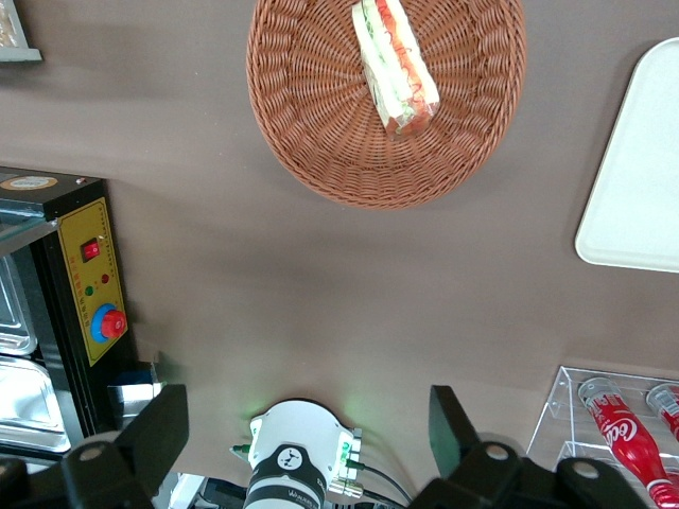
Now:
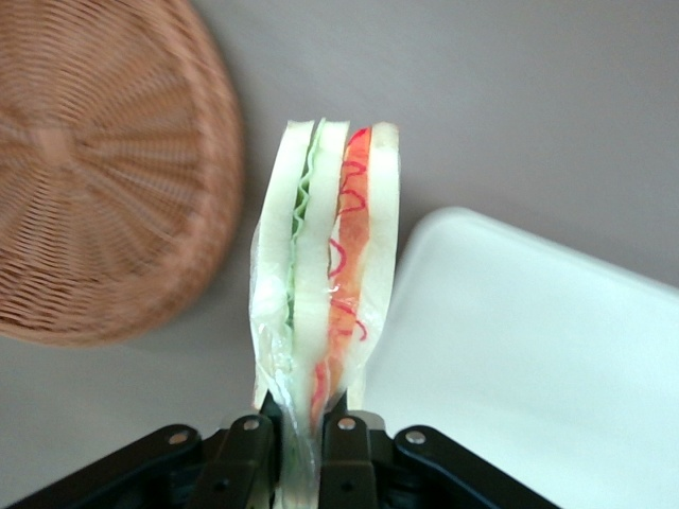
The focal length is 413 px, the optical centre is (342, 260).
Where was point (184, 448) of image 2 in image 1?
on the gripper
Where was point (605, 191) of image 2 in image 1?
out of view
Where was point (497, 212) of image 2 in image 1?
out of view
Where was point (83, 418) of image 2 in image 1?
[395, 269]
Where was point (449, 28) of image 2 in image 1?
out of view
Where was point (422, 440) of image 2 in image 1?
on the gripper
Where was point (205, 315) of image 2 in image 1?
[479, 171]
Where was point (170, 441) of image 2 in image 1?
on the gripper
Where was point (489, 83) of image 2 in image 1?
out of view
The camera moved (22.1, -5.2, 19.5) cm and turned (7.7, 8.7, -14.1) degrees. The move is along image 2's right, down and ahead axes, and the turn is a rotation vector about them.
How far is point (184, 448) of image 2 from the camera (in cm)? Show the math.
In image 1: it moves with the camera, so can't triangulate
Depth by eye ≈ 10.5 cm
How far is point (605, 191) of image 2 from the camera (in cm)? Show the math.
In image 1: out of view, so can't triangulate
Depth by eye ≈ 29.7 cm
